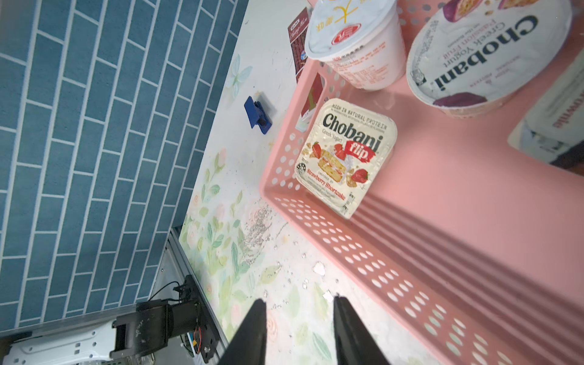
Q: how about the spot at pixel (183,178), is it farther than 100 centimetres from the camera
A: no
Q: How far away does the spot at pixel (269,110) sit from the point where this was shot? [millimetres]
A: About 421 millimetres from the camera.
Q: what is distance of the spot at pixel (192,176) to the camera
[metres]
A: Close to 0.679 metres.
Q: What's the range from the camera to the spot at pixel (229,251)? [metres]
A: It's roughly 0.450 metres from the lens.
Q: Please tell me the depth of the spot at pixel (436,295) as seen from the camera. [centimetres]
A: The spot at pixel (436,295) sits about 19.6 centimetres away.
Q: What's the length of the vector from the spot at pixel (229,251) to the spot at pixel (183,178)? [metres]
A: Just about 0.339 metres.
